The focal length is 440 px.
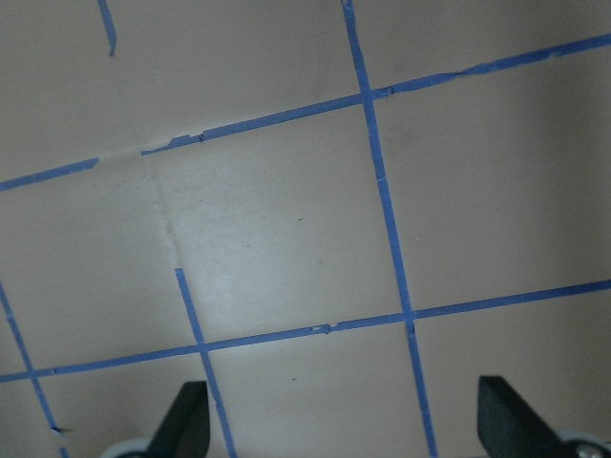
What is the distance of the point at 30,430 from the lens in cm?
59.7

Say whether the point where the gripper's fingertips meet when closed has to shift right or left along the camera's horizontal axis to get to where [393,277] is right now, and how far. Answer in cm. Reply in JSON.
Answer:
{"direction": "right", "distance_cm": 8.2}

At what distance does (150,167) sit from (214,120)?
3.57 inches

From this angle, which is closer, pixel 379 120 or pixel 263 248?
pixel 379 120

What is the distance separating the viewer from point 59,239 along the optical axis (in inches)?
20.63

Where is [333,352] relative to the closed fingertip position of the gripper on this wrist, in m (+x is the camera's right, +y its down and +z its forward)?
(0.018, 0.085, 0.352)

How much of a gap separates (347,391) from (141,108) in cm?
39.3

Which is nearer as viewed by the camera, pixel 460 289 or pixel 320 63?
pixel 320 63

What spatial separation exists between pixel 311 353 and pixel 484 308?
0.650 feet

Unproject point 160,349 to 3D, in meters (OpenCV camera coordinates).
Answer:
(-0.179, 0.147, 0.541)

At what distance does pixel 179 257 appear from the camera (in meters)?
0.509

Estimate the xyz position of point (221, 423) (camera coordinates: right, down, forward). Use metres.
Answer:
(-0.108, 0.243, 0.554)

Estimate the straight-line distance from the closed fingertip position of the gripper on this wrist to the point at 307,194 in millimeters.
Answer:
327

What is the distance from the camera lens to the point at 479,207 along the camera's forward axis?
0.453m

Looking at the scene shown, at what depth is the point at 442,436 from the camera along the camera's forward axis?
518 mm

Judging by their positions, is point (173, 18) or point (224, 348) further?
point (224, 348)

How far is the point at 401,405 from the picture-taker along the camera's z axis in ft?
1.693

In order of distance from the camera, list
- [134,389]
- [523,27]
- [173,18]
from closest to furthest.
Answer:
1. [523,27]
2. [173,18]
3. [134,389]

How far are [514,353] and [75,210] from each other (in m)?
0.518

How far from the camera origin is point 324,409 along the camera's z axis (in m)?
0.531

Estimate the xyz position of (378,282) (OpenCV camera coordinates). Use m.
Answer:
(0.078, 0.059, 0.485)

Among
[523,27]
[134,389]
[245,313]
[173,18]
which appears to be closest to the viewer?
[523,27]

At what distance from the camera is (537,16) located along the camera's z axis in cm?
40.8

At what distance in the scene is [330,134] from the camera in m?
0.456

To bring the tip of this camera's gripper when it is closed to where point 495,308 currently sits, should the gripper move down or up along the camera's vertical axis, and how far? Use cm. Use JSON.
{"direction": "down", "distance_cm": 2.8}

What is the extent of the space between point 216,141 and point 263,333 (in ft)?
0.736

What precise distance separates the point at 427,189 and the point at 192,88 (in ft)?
0.870
